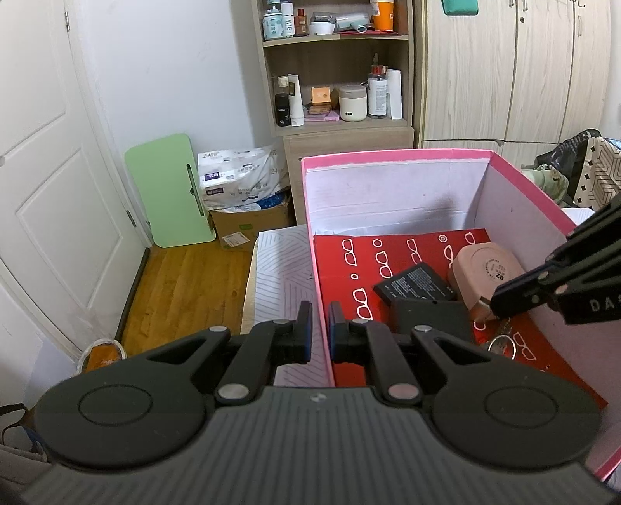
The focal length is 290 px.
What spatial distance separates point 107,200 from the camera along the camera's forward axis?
1113mm

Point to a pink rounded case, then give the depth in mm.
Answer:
(485, 268), 228 mm

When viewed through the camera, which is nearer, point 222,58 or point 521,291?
point 521,291

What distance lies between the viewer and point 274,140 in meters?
1.244

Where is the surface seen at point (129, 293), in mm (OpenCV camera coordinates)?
(-919, 262, 1190)

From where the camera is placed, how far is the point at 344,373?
16.9cm

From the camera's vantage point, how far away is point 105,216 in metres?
1.089

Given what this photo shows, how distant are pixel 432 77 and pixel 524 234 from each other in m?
0.779

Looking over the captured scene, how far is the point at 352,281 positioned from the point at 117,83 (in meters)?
1.413

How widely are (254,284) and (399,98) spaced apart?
2.998 ft

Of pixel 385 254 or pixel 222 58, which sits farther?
pixel 222 58

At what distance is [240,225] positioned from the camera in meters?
1.278

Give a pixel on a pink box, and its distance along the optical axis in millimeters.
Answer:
[388,157], 255 millimeters

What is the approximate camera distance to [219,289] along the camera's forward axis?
1.225 m

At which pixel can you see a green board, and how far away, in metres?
(171, 190), 1.292 metres

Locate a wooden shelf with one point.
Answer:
(338, 128)

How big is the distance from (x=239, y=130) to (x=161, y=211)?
0.589 meters

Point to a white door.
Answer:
[51, 175]

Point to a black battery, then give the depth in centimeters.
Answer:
(423, 284), 24.0 centimeters

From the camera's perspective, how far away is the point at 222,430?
4.6 cm

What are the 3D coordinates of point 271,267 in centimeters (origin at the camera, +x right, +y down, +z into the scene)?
(-4.5, 2.7, 29.0)

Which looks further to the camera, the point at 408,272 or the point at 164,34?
the point at 164,34

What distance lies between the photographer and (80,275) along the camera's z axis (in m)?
0.863
